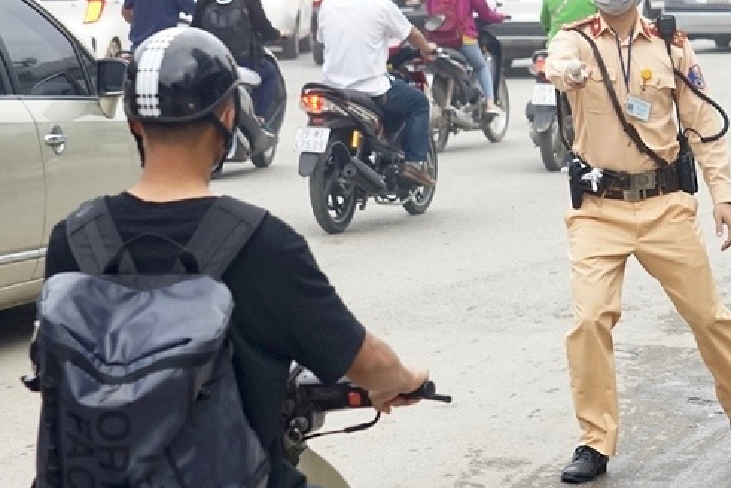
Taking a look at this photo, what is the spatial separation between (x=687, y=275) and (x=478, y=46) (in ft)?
32.6

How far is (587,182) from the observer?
6054mm

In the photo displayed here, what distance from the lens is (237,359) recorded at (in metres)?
3.01

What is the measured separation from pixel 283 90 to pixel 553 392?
8159mm

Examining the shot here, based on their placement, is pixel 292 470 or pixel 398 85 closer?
pixel 292 470

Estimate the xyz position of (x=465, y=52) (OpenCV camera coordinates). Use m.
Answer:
(0.81, -1.55, 15.57)

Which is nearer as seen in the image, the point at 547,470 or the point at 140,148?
the point at 140,148

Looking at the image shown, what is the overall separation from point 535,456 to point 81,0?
1578cm

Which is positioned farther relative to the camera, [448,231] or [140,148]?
[448,231]

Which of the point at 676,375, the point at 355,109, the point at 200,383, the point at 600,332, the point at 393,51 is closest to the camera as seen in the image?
the point at 200,383

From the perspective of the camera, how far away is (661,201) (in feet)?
19.7

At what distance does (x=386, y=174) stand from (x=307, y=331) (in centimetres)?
884

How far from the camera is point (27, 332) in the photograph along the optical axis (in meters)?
8.82

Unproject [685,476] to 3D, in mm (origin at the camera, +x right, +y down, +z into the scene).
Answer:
(1007, 734, 6056)

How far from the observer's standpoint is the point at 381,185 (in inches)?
459

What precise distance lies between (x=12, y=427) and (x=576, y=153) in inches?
89.1

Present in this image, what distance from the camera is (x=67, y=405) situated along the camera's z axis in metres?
2.80

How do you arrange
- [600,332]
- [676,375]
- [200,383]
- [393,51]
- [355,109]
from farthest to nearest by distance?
1. [393,51]
2. [355,109]
3. [676,375]
4. [600,332]
5. [200,383]

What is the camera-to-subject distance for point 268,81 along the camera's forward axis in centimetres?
1473

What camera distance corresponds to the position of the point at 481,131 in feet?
58.8

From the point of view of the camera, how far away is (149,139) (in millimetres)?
3087

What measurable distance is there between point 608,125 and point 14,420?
246cm

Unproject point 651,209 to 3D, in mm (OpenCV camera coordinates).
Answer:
(891, -109, 5986)
